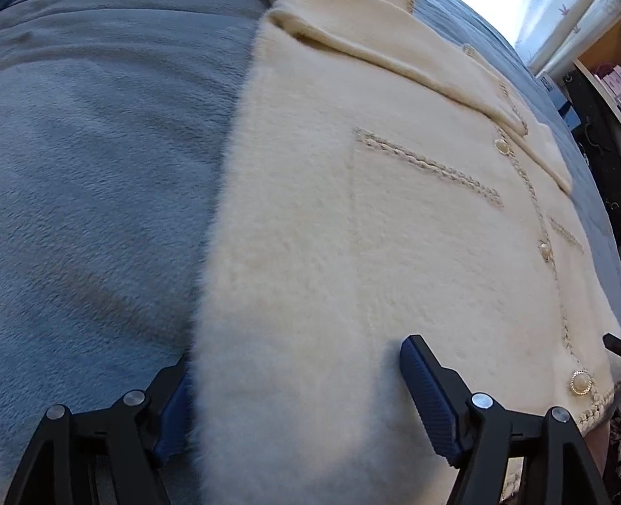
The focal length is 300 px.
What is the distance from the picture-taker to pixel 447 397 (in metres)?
0.075

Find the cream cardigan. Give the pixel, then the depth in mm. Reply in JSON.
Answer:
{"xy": [385, 244], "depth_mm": 144}

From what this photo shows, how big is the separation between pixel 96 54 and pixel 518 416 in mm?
306

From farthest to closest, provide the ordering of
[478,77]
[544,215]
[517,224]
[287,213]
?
[478,77] > [544,215] > [517,224] > [287,213]

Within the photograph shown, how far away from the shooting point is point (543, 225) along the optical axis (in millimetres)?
239

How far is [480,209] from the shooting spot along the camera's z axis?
0.644 ft

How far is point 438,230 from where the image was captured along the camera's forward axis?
165mm

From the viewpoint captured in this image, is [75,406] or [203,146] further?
[203,146]

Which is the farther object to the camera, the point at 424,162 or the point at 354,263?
the point at 424,162

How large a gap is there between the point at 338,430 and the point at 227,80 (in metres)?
0.207

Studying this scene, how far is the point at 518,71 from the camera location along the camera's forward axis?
2.033 feet

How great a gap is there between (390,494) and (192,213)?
0.486 feet

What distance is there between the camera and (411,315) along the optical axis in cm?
13.2

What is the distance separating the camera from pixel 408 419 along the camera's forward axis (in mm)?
107

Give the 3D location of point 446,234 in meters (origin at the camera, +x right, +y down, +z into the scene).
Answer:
(0.082, -0.011, 0.167)

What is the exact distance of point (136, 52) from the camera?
154 mm

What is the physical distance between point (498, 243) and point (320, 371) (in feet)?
0.548

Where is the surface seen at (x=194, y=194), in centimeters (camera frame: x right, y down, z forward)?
(-5.3, -2.7, 12.8)
